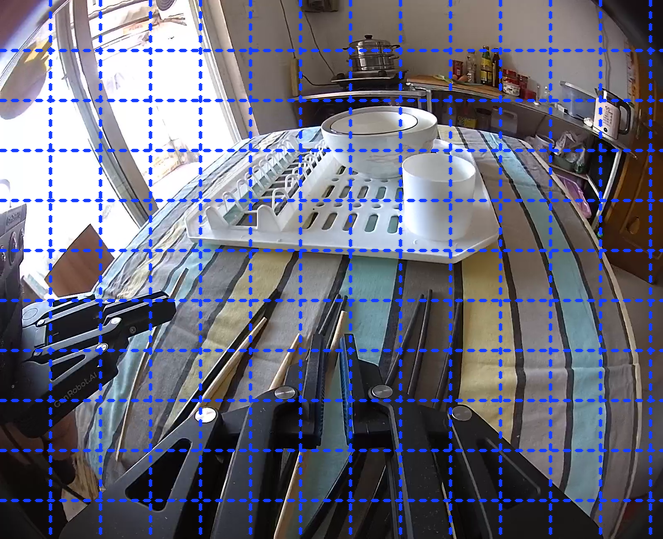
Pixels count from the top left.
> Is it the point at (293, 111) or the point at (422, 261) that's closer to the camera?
the point at (422, 261)
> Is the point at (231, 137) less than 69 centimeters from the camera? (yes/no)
no
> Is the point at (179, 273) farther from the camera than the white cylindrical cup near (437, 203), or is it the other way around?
the point at (179, 273)
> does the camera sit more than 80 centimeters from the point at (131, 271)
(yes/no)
no
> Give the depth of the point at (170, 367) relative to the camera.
18.9 centimeters
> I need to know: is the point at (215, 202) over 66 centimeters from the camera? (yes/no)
no
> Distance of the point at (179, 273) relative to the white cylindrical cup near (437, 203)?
28.7 centimeters
